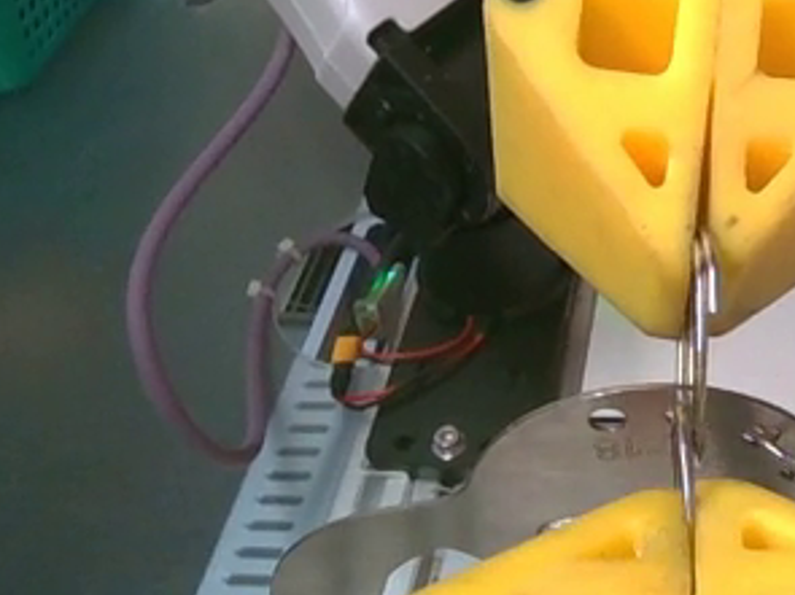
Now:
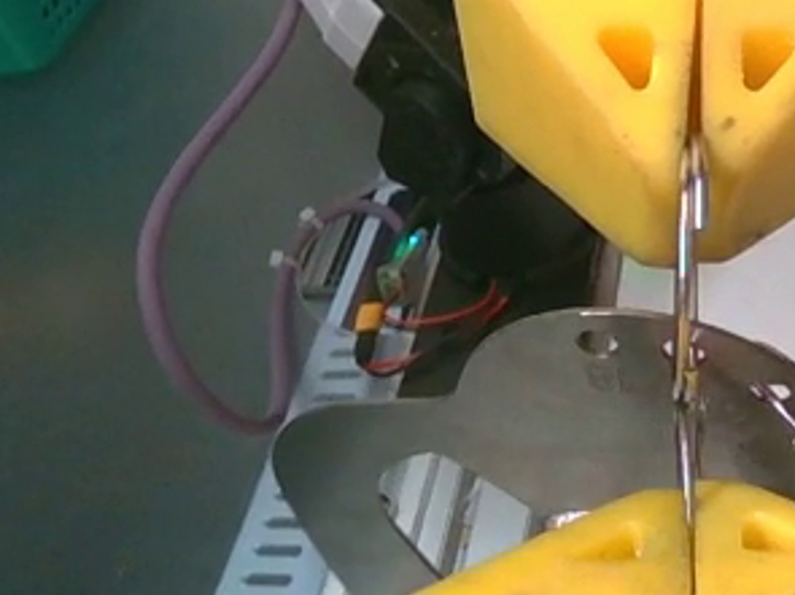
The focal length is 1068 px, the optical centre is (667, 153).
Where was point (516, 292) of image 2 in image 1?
[492, 328]
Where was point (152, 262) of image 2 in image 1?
[142, 292]
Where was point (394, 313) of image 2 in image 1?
[370, 346]
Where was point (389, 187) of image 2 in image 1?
[368, 220]
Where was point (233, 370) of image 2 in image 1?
[206, 398]
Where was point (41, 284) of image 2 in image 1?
[14, 306]
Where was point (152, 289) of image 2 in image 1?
[141, 319]
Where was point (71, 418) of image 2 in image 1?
[41, 442]
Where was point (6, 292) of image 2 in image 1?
out of view
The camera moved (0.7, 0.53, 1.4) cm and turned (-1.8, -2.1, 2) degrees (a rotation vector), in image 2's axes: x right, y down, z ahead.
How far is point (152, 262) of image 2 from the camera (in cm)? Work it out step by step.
Match in image 1: (142, 292)
Lens distortion: small
With the camera's turn undone = (142, 292) rotated by (1.8, 2.1, -2) degrees = (196, 273)
Parallax in x = 196 - 152 = 44 px
Pixels from centre = 196 - 667 = -471 px
Depth = (focal length × move right - pixels from centre × move ahead) / parallax = (1068 × 0.7 - (-471) × 1.4) / 44 = (747.6 - (-659.4)) / 44 = 1407 / 44 = 32.0 cm
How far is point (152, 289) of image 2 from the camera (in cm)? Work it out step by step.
Match in image 1: (141, 319)
Lens distortion: small
With the camera's turn undone = (141, 319) rotated by (1.8, 2.1, -2) degrees = (196, 299)
Parallax in x = 196 - 152 = 44 px
Pixels from centre = 196 - 667 = -471 px
Depth = (focal length × move right - pixels from centre × move ahead) / parallax = (1068 × 0.7 - (-471) × 1.4) / 44 = (747.6 - (-659.4)) / 44 = 1407 / 44 = 32.0 cm
